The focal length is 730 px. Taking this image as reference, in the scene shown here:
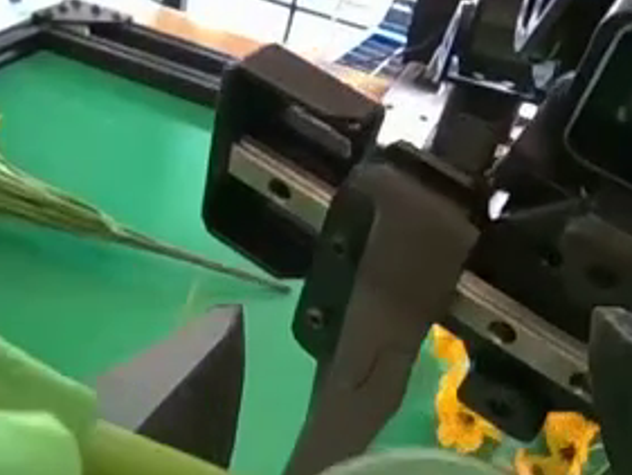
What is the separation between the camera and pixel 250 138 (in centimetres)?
16.4

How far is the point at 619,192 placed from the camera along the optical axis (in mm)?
138

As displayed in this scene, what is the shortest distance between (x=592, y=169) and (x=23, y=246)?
1.157 feet

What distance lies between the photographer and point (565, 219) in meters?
0.142

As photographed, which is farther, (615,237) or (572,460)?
(572,460)

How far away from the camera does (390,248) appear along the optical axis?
0.141 meters

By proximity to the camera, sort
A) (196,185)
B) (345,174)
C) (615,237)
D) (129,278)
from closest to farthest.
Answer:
(615,237) → (345,174) → (129,278) → (196,185)

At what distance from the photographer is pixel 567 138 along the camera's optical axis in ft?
0.457

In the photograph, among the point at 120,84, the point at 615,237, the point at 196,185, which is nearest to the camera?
the point at 615,237

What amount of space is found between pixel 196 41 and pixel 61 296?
0.347 m

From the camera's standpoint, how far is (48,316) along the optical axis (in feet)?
1.244

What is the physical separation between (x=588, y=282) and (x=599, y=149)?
0.026m

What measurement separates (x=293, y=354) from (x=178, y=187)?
0.164 metres

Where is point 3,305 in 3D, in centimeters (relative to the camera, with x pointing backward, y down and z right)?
(-37.9, 3.4, -15.8)

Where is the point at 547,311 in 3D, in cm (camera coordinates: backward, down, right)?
(-15.1, 1.6, 4.9)

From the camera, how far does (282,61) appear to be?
0.156 metres

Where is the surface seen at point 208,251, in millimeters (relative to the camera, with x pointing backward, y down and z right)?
(-447, 8, -65)

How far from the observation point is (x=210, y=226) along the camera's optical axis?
18.0 cm

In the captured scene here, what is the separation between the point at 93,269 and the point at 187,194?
9.7 centimetres

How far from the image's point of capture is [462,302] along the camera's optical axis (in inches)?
5.90

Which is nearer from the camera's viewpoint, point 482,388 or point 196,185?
point 482,388

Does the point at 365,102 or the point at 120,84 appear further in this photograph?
the point at 120,84
